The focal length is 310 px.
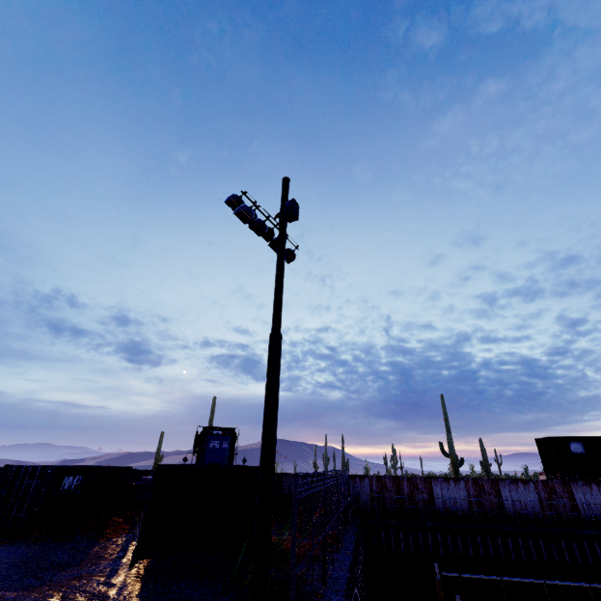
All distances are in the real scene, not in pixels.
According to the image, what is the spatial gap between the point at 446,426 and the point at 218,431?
1028 inches

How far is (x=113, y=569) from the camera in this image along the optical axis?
8987 millimetres

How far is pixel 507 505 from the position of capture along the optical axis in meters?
18.7

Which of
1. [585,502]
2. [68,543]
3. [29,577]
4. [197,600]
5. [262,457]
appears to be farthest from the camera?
[585,502]

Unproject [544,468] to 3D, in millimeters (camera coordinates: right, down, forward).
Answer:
(19863, 13651, 24838)

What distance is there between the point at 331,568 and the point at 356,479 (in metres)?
12.4

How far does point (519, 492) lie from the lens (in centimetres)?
1881

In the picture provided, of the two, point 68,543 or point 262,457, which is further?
point 68,543

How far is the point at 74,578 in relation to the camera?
8.57 m

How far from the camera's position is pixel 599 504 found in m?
16.3

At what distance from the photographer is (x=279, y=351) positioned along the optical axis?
762 cm

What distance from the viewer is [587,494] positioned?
59.5 ft

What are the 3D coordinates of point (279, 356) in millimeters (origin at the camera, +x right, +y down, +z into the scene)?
(-524, 1367, 7567)

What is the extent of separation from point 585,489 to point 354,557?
56.0 feet

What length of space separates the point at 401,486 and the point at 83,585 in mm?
18089

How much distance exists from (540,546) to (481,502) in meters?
3.43

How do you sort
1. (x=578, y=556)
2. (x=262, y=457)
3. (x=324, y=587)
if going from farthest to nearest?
(x=578, y=556) > (x=324, y=587) > (x=262, y=457)

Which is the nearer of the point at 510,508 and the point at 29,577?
the point at 29,577

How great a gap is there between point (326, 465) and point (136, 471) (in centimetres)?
6151

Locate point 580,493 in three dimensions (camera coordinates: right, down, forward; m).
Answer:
(16.74, 11.54, 18.23)

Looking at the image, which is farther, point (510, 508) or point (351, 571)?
point (510, 508)

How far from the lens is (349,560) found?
417 inches

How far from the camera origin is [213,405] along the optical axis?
34.0 meters
